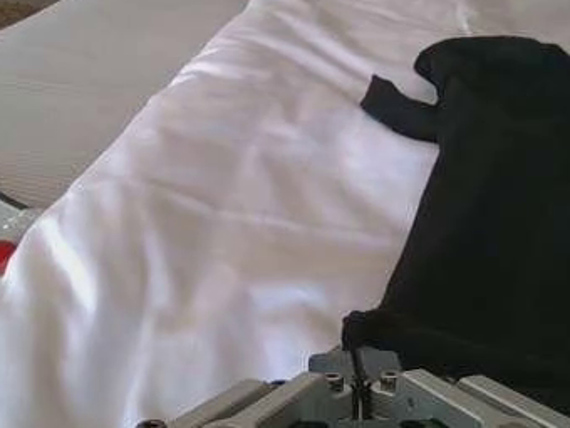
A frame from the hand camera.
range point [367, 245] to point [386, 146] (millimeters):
121
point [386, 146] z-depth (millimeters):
490
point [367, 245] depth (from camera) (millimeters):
394
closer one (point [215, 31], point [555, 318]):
point [555, 318]
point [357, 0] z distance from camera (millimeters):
958
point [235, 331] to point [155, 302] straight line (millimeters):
42
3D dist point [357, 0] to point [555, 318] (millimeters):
730
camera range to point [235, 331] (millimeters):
317
